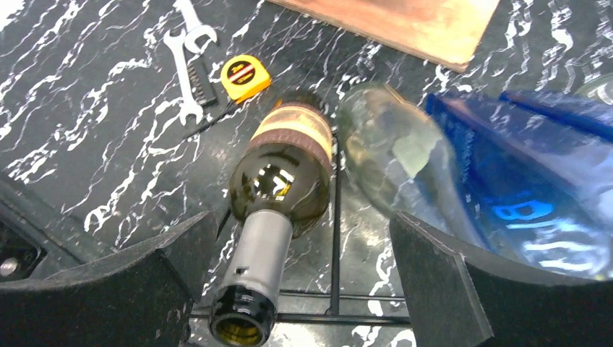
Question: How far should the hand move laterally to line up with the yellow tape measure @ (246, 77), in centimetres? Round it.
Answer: Probably 7 centimetres to the left.

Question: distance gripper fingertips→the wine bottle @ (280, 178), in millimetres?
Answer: 54 millimetres from the fingertips.

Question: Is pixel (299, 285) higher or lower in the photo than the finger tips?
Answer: Pixel (299, 285) is lower in the photo.

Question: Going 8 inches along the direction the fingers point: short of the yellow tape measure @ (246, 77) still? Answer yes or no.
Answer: yes

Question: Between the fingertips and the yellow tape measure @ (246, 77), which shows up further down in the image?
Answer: In the image, the fingertips appear further down.

